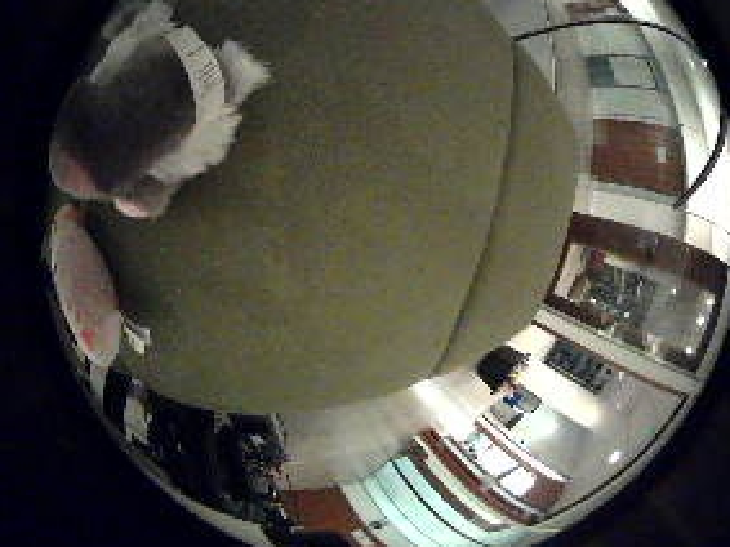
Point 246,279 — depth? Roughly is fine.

around 6 inches

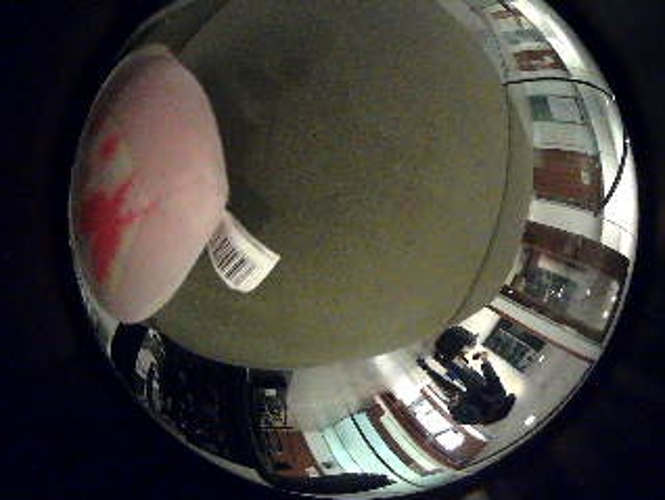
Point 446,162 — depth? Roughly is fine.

around 5 inches

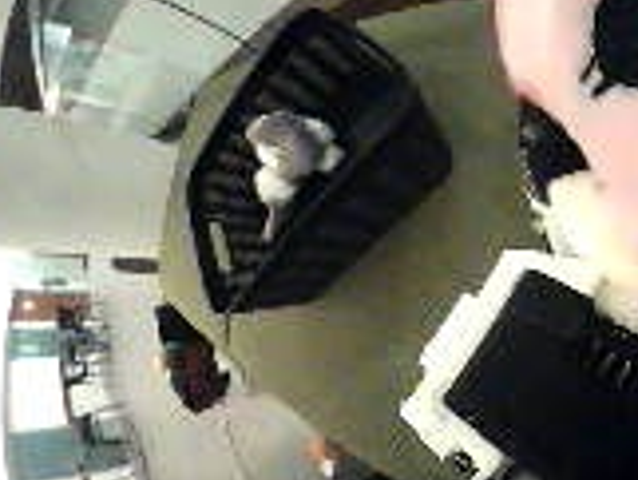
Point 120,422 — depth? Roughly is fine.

around 150 inches

